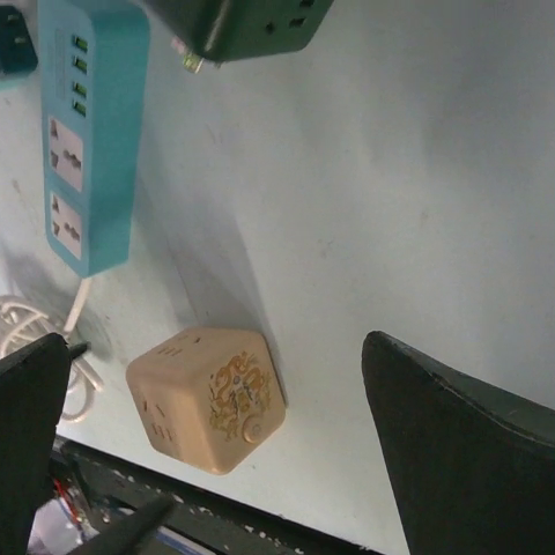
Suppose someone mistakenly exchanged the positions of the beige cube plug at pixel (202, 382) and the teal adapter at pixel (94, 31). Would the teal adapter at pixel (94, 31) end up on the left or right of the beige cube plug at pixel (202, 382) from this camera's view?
right
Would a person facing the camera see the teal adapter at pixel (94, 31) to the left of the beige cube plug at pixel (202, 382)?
no
